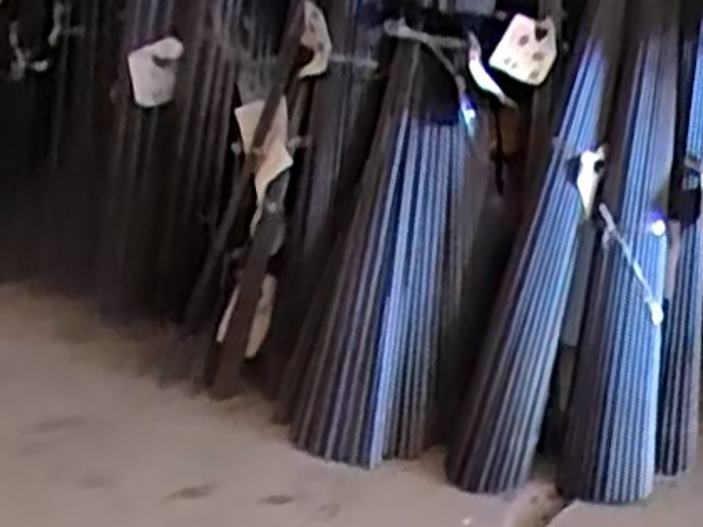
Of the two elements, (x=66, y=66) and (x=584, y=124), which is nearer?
(x=584, y=124)

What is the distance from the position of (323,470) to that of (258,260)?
34.5cm

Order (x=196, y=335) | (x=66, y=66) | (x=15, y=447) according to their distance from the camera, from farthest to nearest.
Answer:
(x=66, y=66) > (x=196, y=335) > (x=15, y=447)

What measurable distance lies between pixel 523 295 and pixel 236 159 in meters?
0.480

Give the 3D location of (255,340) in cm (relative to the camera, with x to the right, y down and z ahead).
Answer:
(-13.5, 10.8, 169.1)

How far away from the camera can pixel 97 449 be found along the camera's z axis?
4.915 feet

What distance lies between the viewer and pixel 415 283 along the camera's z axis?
5.184 feet

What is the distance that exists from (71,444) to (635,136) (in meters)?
0.799

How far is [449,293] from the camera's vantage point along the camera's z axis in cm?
158.2

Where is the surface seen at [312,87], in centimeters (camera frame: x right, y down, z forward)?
(-5.3, -23.8, 162.1)

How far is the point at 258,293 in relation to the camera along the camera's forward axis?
160.6cm

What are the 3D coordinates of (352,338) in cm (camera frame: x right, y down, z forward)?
(0.1, 9.8, 155.5)

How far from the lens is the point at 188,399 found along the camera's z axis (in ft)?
5.351

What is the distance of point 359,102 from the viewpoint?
5.317 ft

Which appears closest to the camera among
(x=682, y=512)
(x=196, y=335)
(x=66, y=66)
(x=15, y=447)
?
(x=682, y=512)

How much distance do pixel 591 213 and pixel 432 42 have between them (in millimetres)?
286

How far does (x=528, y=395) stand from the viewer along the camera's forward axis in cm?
144.9

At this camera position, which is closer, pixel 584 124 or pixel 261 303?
pixel 584 124

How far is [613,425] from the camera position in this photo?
55.89 inches

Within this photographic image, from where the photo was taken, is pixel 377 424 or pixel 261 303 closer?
pixel 377 424

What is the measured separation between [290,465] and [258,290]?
0.271 meters

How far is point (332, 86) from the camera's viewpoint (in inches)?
62.99

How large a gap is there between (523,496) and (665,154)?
441 millimetres
